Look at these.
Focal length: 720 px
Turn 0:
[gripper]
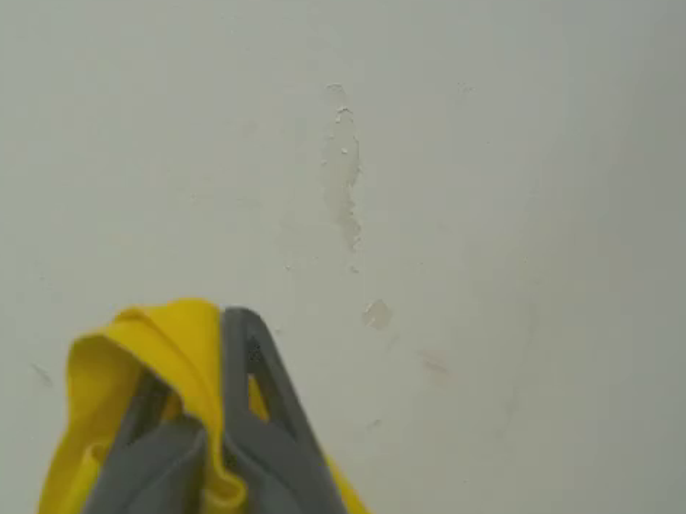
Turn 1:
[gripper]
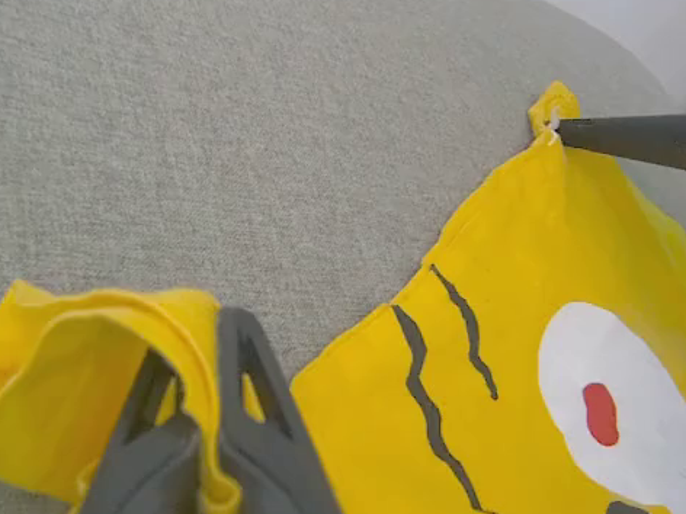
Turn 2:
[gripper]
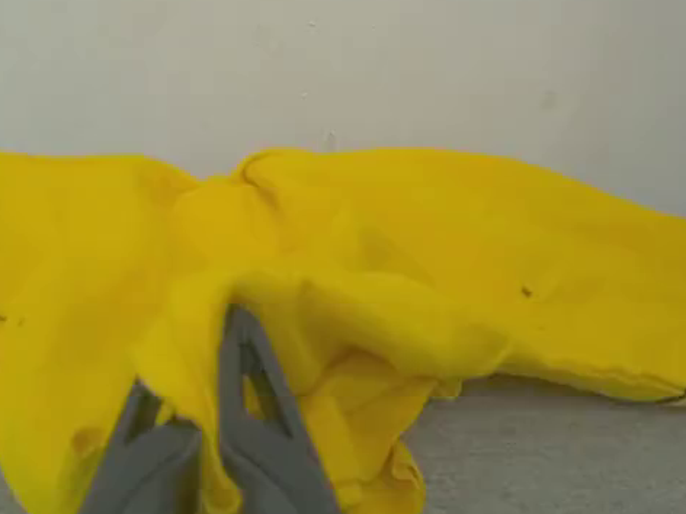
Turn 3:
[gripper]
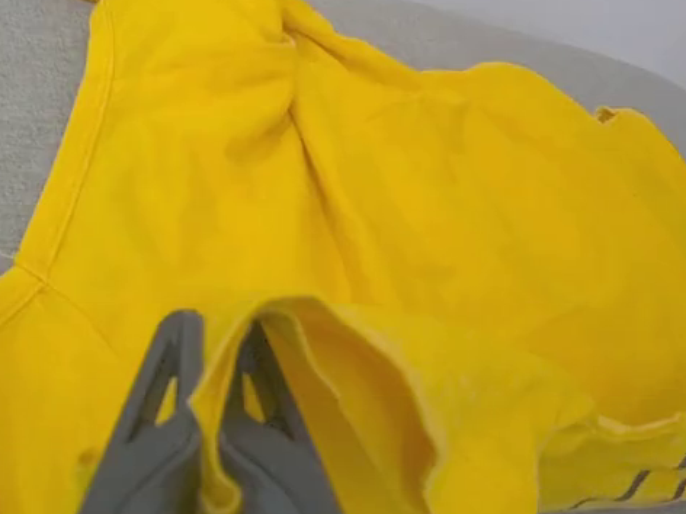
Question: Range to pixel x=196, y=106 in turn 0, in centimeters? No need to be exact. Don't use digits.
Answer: Thirty-eight centimetres

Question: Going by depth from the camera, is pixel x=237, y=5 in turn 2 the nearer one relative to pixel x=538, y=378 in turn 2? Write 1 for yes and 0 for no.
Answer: 0

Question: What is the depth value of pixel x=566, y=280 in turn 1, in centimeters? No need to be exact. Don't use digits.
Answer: Thirty-one centimetres

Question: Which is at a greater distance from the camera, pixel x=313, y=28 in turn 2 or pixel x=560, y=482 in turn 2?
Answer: Pixel x=313, y=28 in turn 2

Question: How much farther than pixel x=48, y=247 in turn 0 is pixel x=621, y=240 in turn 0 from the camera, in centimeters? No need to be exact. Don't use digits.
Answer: Nine centimetres

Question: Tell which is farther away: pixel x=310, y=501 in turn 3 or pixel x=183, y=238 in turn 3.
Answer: Pixel x=183, y=238 in turn 3

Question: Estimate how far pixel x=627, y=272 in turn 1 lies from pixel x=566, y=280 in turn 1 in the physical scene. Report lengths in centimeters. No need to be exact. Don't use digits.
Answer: Five centimetres

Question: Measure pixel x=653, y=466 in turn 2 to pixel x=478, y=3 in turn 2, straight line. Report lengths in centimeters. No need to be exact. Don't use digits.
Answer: Twenty-three centimetres

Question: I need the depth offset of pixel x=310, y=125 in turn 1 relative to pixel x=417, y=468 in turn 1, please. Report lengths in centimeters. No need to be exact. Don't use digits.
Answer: Five centimetres

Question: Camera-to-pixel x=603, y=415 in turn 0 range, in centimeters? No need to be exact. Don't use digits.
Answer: Forty-four centimetres

